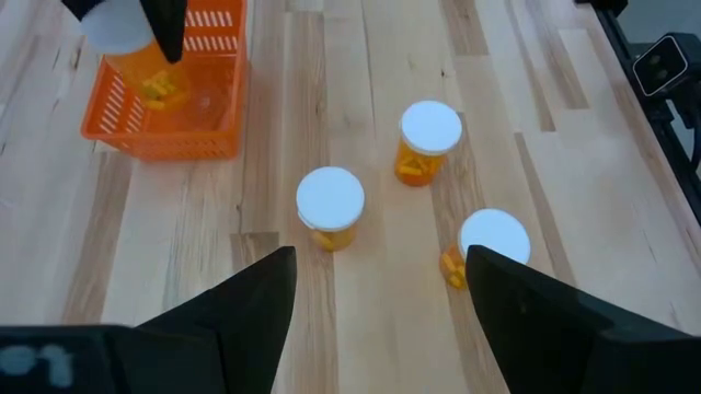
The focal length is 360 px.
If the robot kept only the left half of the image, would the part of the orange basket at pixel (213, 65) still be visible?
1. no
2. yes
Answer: 2.
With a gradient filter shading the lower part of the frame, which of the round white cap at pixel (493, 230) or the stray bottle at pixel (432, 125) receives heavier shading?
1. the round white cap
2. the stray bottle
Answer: 1.
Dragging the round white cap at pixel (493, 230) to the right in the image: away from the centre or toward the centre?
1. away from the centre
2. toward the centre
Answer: 1.
